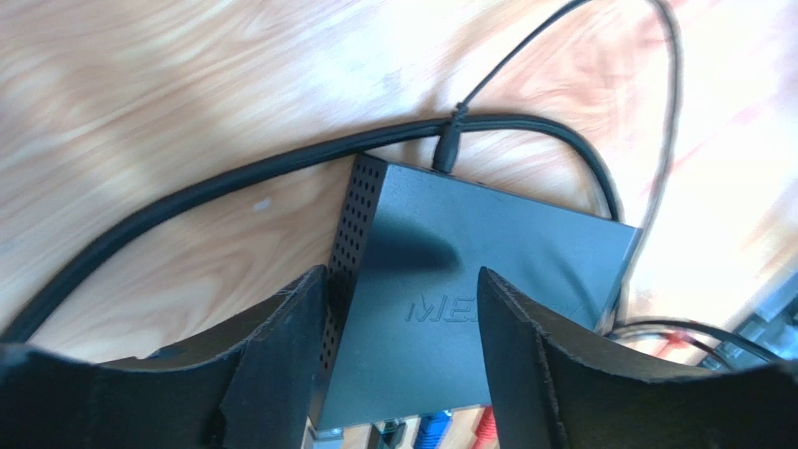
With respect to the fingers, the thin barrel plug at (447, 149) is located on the right.
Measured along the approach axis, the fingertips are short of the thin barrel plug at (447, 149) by 4.5 cm.
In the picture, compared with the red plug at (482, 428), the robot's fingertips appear higher.
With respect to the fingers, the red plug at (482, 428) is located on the right.
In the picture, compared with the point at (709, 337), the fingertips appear higher.
